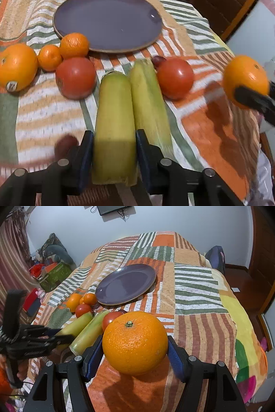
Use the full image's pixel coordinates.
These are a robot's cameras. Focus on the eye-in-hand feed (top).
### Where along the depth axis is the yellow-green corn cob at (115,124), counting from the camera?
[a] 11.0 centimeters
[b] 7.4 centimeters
[a]

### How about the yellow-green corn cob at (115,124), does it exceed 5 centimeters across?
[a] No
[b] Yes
[a]

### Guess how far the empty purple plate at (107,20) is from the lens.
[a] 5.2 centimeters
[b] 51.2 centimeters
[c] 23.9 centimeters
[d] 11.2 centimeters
[c]

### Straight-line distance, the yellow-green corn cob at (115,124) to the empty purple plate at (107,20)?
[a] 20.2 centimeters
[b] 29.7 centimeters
[a]

